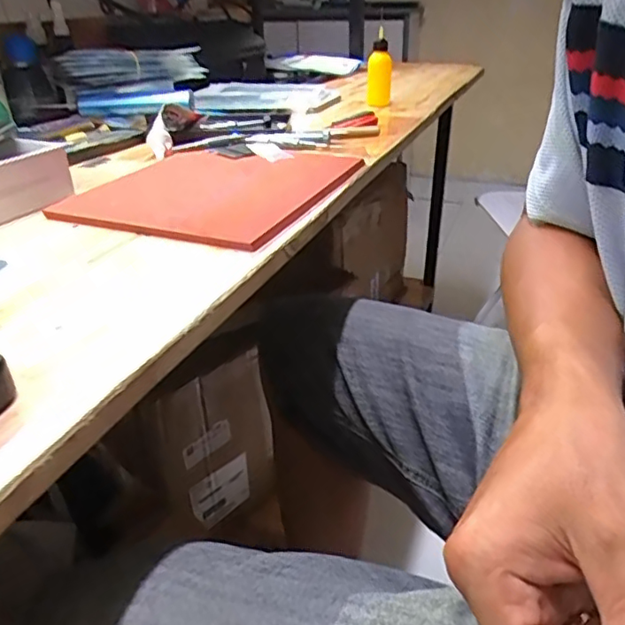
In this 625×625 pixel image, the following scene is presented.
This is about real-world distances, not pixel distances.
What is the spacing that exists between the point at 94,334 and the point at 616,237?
0.343 meters

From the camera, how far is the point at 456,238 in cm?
220.3

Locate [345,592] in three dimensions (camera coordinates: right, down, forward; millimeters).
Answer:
(18, 149, 308)

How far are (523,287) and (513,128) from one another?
172.4 centimetres

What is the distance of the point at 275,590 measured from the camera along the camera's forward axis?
306 millimetres

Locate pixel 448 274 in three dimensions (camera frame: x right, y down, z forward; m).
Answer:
(0.518, -0.144, 2.206)

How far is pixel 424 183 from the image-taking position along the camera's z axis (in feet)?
4.562

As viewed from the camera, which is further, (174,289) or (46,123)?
(46,123)

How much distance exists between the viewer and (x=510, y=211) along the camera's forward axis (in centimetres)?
128.6

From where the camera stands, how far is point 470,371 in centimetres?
50.4

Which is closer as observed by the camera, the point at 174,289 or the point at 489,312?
the point at 174,289

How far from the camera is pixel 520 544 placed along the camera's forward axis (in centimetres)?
19.0

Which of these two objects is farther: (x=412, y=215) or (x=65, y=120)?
(x=412, y=215)

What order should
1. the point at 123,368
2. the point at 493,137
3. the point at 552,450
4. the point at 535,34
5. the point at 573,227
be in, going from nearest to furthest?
the point at 552,450
the point at 573,227
the point at 123,368
the point at 535,34
the point at 493,137

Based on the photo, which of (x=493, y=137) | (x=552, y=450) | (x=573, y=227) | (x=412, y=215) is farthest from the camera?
(x=493, y=137)

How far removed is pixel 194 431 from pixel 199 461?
0.164ft

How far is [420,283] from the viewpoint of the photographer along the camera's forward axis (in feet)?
5.029

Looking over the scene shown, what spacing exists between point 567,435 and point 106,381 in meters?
0.338

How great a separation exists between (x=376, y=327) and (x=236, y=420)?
34.6 cm

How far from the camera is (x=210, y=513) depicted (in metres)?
0.831

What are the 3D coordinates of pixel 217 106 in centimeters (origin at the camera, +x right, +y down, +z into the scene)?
(-12.3, -26.5, 74.5)

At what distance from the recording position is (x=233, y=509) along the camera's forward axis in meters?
0.862

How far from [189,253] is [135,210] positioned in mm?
58
